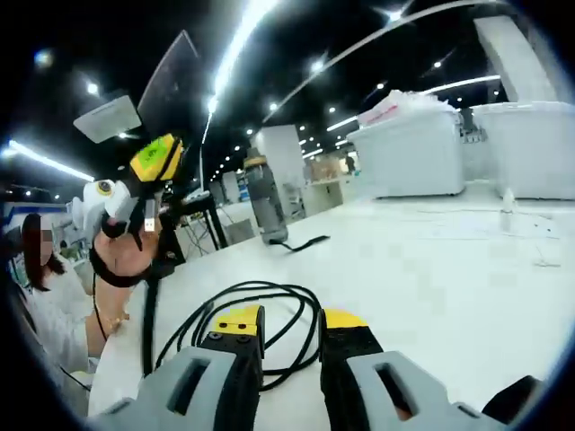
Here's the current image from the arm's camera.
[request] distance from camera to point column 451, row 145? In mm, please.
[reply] Estimated at 386 millimeters.
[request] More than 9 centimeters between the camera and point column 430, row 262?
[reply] Yes.
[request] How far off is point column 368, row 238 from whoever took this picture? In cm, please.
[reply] Looks like 35.4 centimeters.
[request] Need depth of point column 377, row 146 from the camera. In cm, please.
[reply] I'd say 60.0 centimeters.
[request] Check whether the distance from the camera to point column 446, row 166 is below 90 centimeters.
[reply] Yes.
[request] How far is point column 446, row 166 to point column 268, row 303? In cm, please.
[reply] I get 58.4 centimeters.
